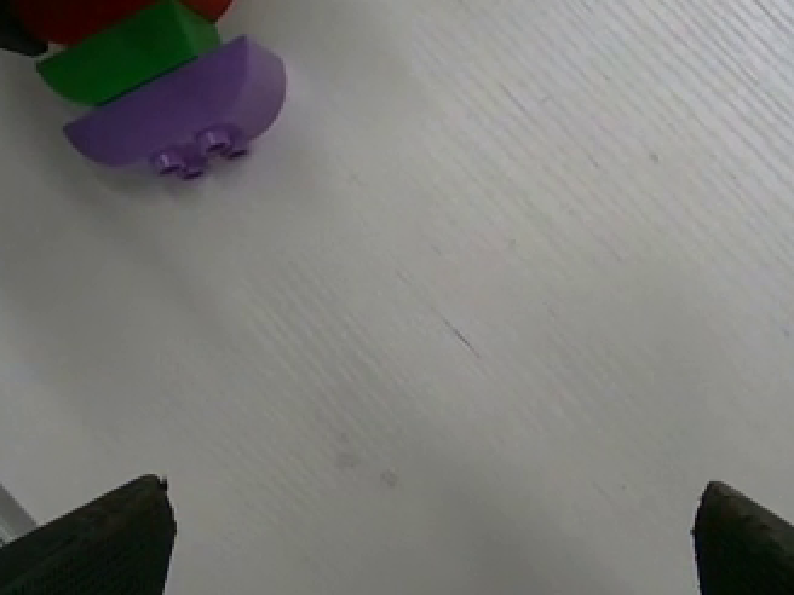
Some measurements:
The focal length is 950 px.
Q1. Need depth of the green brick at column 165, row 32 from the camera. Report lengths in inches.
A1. 11 inches

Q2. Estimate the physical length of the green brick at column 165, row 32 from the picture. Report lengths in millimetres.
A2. 49 millimetres

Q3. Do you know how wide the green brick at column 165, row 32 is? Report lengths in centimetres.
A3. 2 centimetres

